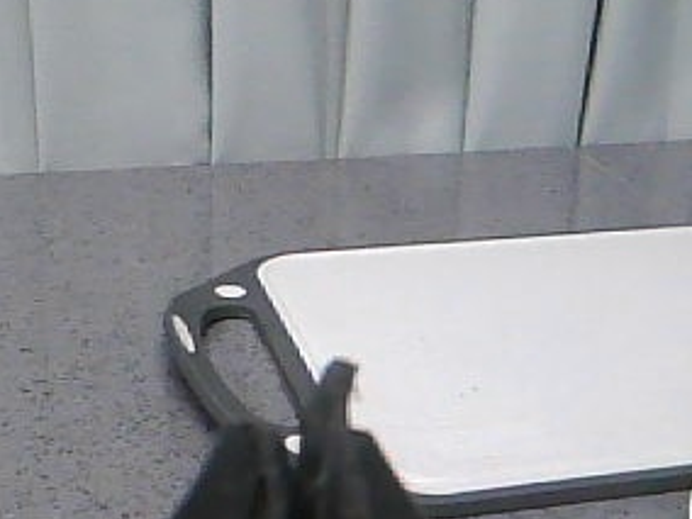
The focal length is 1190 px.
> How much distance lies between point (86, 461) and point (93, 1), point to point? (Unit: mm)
That's roughly 378 mm.
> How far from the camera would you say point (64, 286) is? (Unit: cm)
It's roughly 61 cm from the lens.
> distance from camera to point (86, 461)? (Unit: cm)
Its depth is about 46 cm.
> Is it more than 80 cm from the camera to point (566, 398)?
No.
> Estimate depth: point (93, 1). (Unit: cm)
It's about 74 cm away.
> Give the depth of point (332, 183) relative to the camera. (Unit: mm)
782 mm or so.
